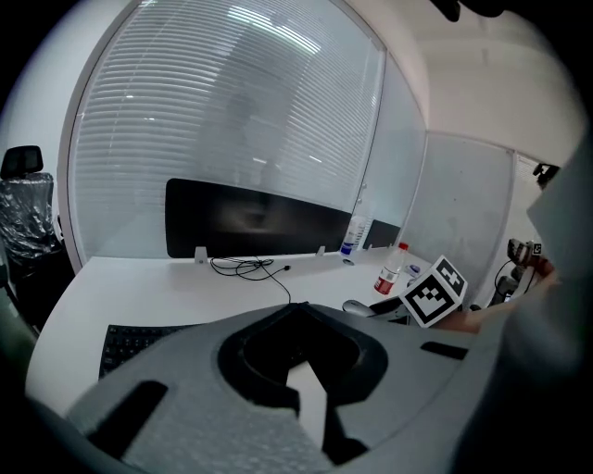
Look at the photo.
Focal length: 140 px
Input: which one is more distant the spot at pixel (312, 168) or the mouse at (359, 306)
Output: The spot at pixel (312, 168).
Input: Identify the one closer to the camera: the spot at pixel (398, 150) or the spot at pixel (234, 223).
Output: The spot at pixel (234, 223).
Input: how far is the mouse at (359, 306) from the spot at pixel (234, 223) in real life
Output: 41.0 cm.
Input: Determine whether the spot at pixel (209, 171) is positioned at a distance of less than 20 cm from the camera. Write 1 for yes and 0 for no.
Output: 0
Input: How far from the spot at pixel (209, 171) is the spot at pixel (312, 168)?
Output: 39.0 cm.
